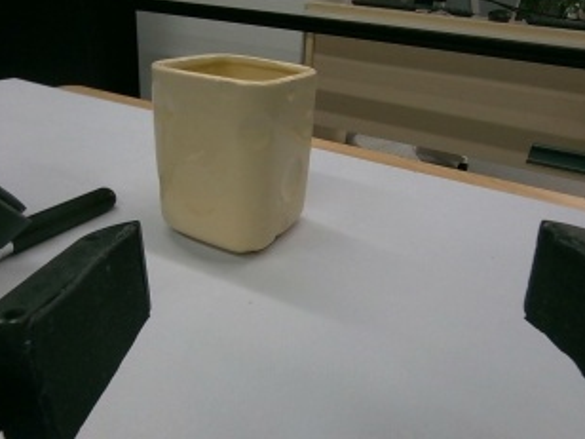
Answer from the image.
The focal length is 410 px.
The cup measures 95 mm across.
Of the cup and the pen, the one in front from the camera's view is the cup.
